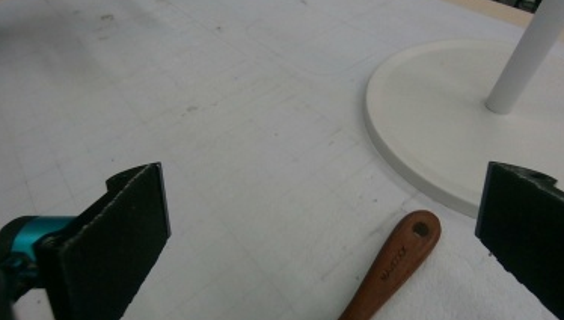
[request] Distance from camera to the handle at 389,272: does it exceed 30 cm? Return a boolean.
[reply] False
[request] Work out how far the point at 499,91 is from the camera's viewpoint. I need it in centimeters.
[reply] 24.0 cm
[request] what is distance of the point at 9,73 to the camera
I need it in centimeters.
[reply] 34.6 cm
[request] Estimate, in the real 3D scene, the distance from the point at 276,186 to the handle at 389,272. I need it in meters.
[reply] 0.092 m
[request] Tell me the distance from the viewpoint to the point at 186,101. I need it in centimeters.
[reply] 29.7 cm
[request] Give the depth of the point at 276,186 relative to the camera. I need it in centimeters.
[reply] 22.9 cm
